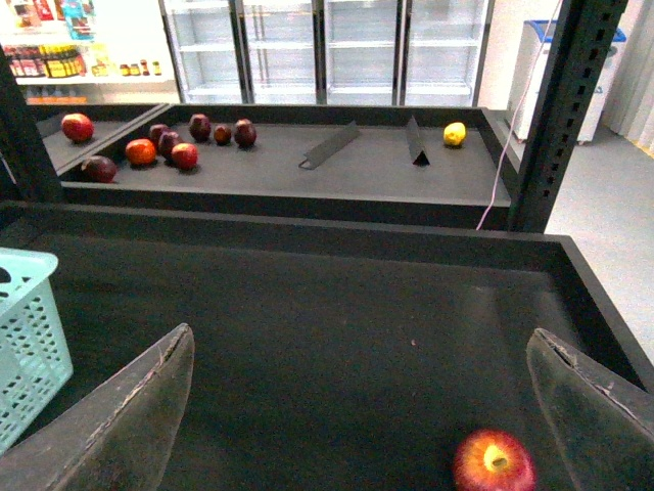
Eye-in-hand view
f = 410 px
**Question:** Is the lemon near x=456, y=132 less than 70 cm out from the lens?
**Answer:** No.

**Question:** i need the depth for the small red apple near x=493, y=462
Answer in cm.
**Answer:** Roughly 41.1 cm.

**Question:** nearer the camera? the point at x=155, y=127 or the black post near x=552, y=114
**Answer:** The black post near x=552, y=114 is closest.

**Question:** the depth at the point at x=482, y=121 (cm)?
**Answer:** 143.2 cm from the camera.

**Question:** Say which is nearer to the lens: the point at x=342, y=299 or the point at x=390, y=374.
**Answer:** It looks like the point at x=390, y=374 is nearer.

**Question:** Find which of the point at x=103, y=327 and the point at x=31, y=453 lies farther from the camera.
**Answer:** The point at x=103, y=327, by depth.

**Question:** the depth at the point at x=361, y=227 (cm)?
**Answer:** Approximately 81.3 cm.

